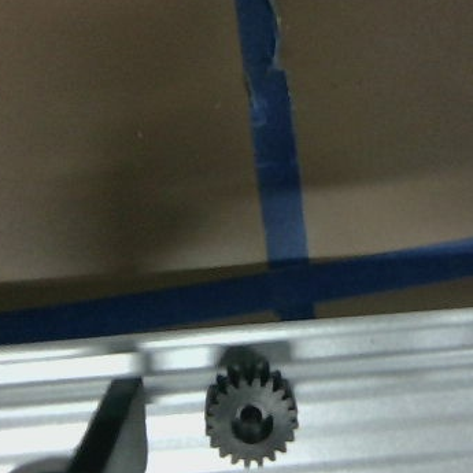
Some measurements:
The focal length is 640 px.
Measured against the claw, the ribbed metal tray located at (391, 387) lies right.
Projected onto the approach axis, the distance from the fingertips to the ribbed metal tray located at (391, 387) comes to 8 millimetres.
